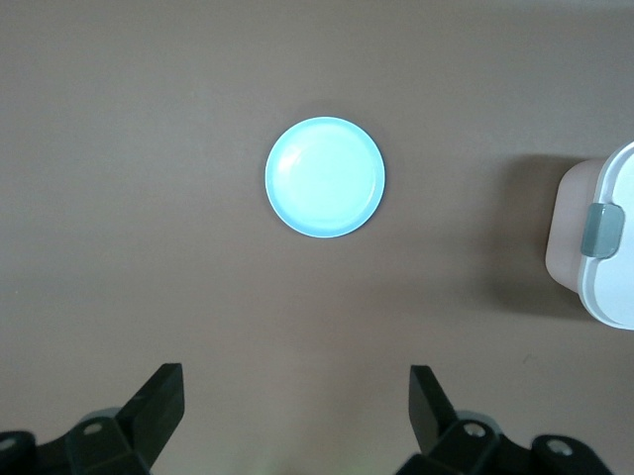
point <183, 153>–point <461, 438> distance (inches): 24.0
camera proximity point <461, 438> vs point <269, 169>: point <461, 438>
depth to point <20, 137> (inches): 24.7
